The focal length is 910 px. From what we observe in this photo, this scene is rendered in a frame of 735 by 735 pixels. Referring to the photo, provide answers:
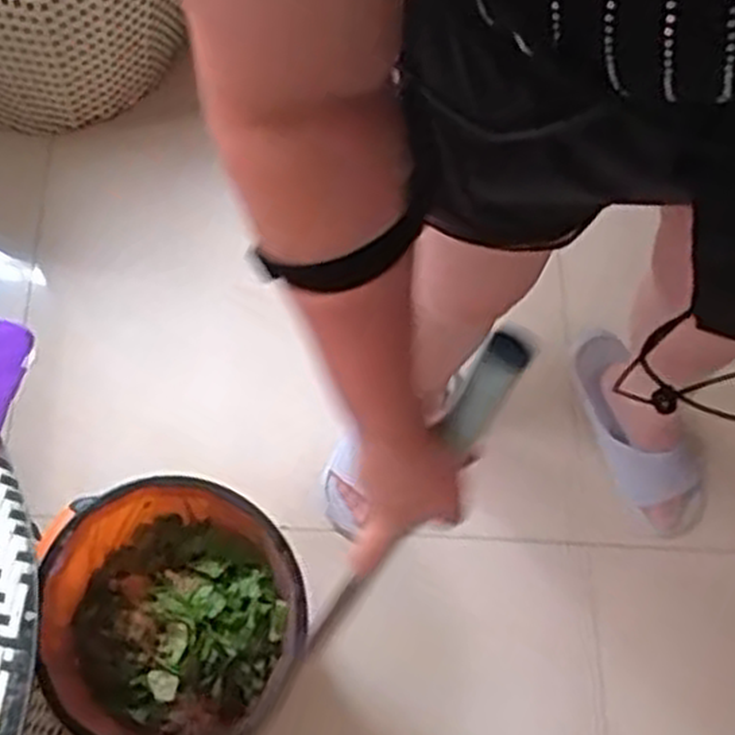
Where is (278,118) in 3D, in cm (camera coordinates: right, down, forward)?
(-3.8, -10.7, 38.2)

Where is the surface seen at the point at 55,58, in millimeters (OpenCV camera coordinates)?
(-440, -439, 1216)

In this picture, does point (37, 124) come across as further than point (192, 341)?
No

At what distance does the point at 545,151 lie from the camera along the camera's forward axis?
1.637ft

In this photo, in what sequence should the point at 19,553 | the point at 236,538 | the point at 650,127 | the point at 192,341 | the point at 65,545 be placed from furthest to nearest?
1. the point at 192,341
2. the point at 236,538
3. the point at 65,545
4. the point at 19,553
5. the point at 650,127

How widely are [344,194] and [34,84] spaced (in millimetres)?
1014

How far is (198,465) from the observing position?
145.2 cm

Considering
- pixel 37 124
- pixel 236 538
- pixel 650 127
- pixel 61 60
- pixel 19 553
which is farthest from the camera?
pixel 37 124

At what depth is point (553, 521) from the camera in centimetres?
124.5

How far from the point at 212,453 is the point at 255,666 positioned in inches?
21.01

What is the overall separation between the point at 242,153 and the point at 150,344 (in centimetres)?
115.3

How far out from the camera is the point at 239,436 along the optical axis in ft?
4.838

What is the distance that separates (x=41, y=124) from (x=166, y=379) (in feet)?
1.515

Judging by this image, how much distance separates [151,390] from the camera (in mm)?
1474

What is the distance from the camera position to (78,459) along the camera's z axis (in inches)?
54.86

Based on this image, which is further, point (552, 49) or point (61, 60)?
point (61, 60)

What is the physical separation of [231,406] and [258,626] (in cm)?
56.8

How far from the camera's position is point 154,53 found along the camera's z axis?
138.0cm

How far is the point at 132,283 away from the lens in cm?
150.1

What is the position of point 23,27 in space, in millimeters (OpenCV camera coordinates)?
(-450, -447, 1117)

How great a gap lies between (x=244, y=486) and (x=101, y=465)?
22.9 centimetres

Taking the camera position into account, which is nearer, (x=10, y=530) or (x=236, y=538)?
(x=10, y=530)

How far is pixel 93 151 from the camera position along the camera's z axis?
58.97 inches
